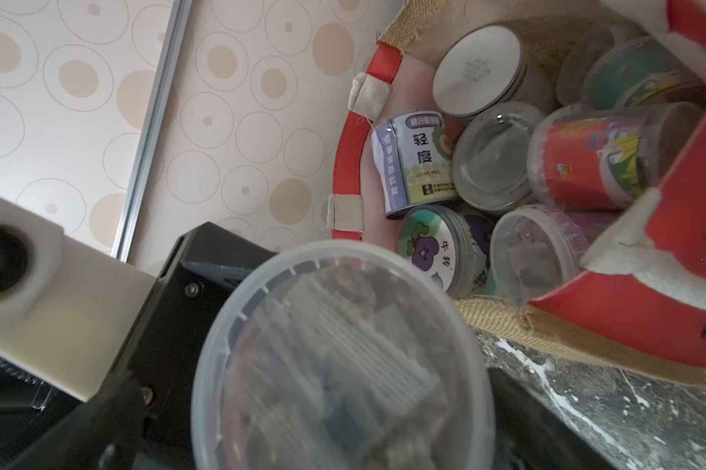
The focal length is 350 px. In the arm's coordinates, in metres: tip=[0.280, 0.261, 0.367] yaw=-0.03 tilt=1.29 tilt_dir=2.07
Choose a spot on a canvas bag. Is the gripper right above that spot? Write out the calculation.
Canvas bag: pixel (646, 312)
Going straight down, the gripper lands at: (311, 388)
Offset right in the image ≈ 0.012 m
Offset up in the image ≈ 0.040 m
Image right, in the arm's axes = (cos(yaw), sin(yaw)) = (cos(-0.03), sin(-0.03)) = (1.000, -0.030)
Image up, in the arm's axes = (-sin(yaw), cos(yaw)) = (0.030, 1.000)
Move = offset right · image right + offset up · image up = 0.012 · (1.000, -0.030) + 0.040 · (0.030, 1.000) = (0.013, 0.040) m
New position = tip + move = (0.280, 0.261) + (0.013, 0.040) = (0.293, 0.301) m
Distance to move = √(0.013² + 0.040²) = 0.042 m
Lined up (within 0.02 m)? 0.042 ≥ 0.02, so no
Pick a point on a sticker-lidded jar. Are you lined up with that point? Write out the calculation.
Sticker-lidded jar: pixel (488, 70)
Going straight down, the gripper lands at: (311, 388)
Offset right in the image ≈ -0.019 m (measured parallel to the ground, though from here the point appears right of the landing spot)
Offset up in the image ≈ 0.239 m
Image right, in the arm's axes = (cos(yaw), sin(yaw)) = (cos(-0.03), sin(-0.03)) = (1.000, -0.030)
Image up, in the arm's axes = (-sin(yaw), cos(yaw)) = (0.030, 1.000)
Move = offset right · image right + offset up · image up = -0.019 · (1.000, -0.030) + 0.239 · (0.030, 1.000) = (-0.012, 0.240) m
New position = tip + move = (0.280, 0.261) + (-0.012, 0.240) = (0.268, 0.501) m
Distance to move = √((-0.012)² + 0.240²) = 0.240 m
Lined up (within 0.02 m)? 0.240 ≥ 0.02, so no
